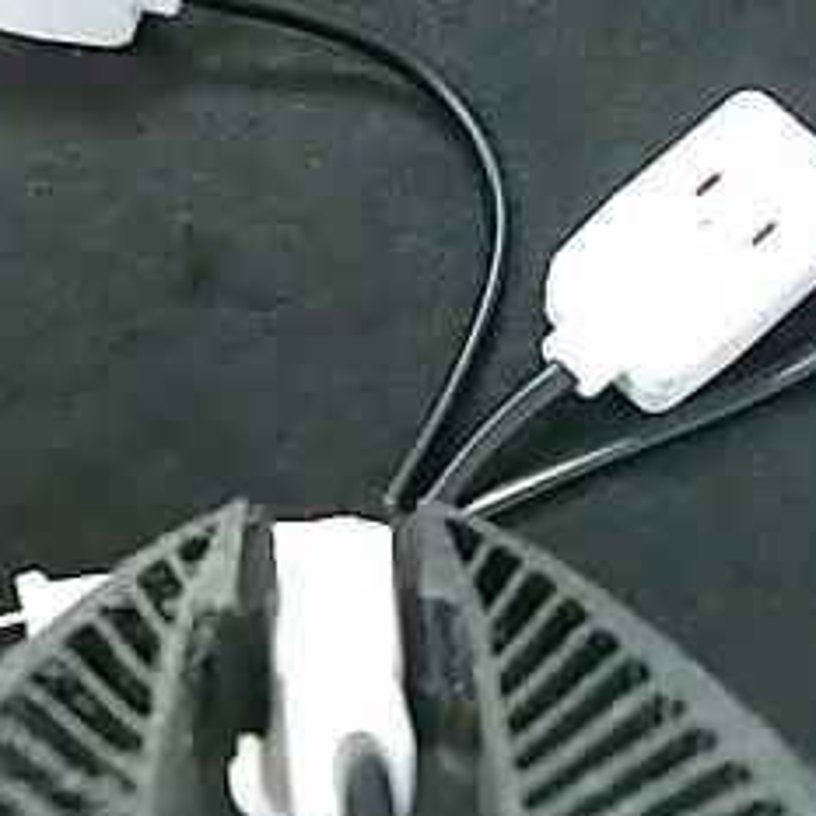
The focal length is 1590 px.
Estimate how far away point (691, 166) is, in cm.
25.2
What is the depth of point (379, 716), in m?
0.123
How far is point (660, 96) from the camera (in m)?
0.280
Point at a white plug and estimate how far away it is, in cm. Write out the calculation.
Position in the image: (726, 232)
Edge pixels: (628, 182), (764, 332)
Apparent span = √((764 − 628)² + (332 − 182)²) = 202 px
True span ≈ 3.2 cm
Depth = focal length × true span / apparent span = 1590 × 3.2 / 202 = 25.2 cm
